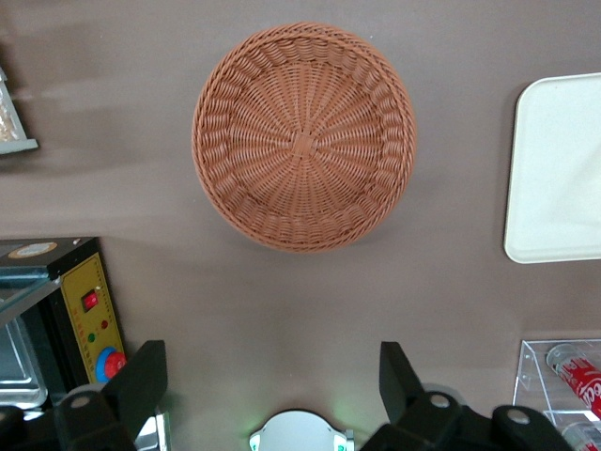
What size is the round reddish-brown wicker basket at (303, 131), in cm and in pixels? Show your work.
Real size ≈ 29.2 cm
Edge pixels: (304, 23), (304, 251)
Apparent size = 251 − 23 = 228 px
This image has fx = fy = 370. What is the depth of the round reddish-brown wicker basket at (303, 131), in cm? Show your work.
Distance = focal length × real size ÷ apparent size = 370 × 29.2 ÷ 228 = 47.4 cm
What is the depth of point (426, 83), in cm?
49.2
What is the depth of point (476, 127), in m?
0.506
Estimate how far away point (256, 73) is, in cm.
48.7
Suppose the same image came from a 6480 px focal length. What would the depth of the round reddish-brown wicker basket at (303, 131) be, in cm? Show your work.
Distance = focal length × real size ÷ apparent size = 6480 × 29.2 ÷ 228 = 829.9 cm
